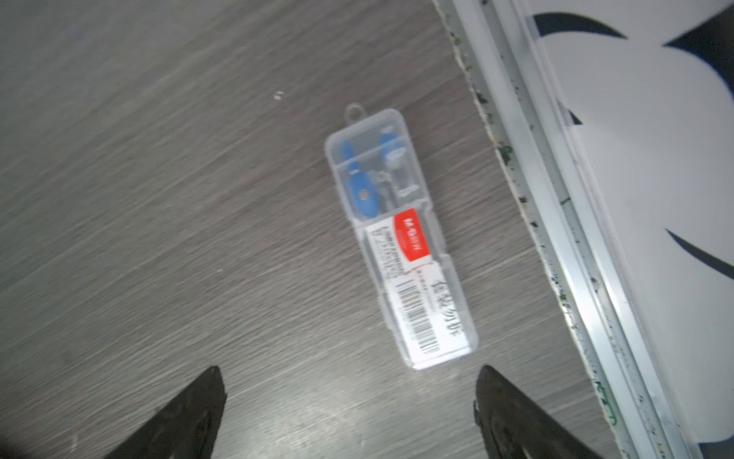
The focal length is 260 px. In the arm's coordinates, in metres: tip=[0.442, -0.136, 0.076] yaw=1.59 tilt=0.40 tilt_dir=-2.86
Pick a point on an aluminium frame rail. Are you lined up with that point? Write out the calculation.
Aluminium frame rail: pixel (556, 199)
Spot straight below the gripper: (361, 311)
Gap right in the picture ≈ 0.114 m
Gap up in the picture ≈ 0.062 m
Picture right, in the arm's axes = (cos(yaw), sin(yaw)) = (cos(1.59), sin(1.59)) = (-0.019, 1.000)
Picture up, in the arm's axes = (-sin(yaw), cos(yaw)) = (-1.000, -0.019)
Move = gap right · picture right + gap up · picture up = 0.114 · (-0.019, 1.000) + 0.062 · (-1.000, -0.019) = (-0.064, 0.113) m
New position = tip + move = (0.442, -0.136) + (-0.064, 0.113) = (0.378, -0.023) m
Distance to move = √((-0.064)² + 0.113²) = 0.130 m
Lined up (within 0.02 m)? 0.130 ≥ 0.02, so no
